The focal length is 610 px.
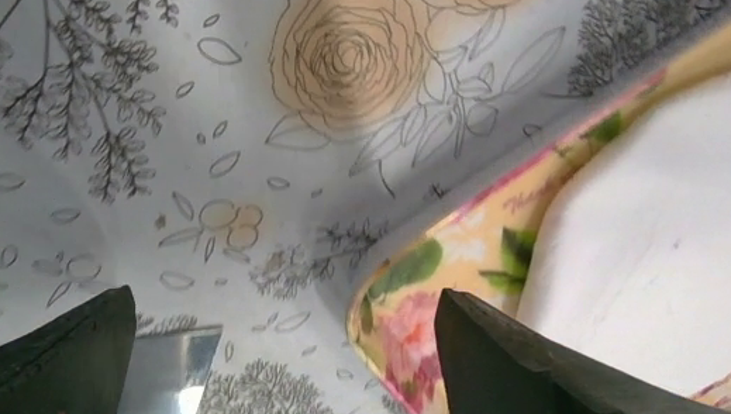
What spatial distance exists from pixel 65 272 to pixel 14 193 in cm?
2.5

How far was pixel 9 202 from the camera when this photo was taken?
0.131m

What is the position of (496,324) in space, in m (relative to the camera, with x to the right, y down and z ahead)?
(0.024, 0.022, 0.117)

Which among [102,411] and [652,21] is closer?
[102,411]

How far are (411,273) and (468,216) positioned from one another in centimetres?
2.4

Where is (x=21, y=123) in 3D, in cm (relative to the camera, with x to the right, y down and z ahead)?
(-7.5, -1.8, 12.4)

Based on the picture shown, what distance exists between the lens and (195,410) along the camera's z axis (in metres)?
0.185

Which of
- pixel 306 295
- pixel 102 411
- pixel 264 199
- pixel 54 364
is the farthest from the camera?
pixel 306 295

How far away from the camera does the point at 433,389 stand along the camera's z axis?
0.675ft

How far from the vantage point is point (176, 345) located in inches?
6.66

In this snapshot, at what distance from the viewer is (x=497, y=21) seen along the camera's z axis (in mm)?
152

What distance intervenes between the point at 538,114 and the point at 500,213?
3.0 cm

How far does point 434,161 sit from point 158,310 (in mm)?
86

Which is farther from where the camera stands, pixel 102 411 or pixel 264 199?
pixel 264 199

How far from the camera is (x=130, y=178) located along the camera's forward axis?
0.456ft

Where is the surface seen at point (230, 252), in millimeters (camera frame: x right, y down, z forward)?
(-36, 12, 159)

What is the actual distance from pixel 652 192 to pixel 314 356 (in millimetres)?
110

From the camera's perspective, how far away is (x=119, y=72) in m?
0.126

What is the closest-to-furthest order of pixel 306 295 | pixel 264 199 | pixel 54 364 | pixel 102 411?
pixel 54 364 → pixel 102 411 → pixel 264 199 → pixel 306 295

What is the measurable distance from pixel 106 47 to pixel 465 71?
0.280 feet

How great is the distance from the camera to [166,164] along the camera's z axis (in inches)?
5.52

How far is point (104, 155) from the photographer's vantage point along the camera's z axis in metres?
0.134
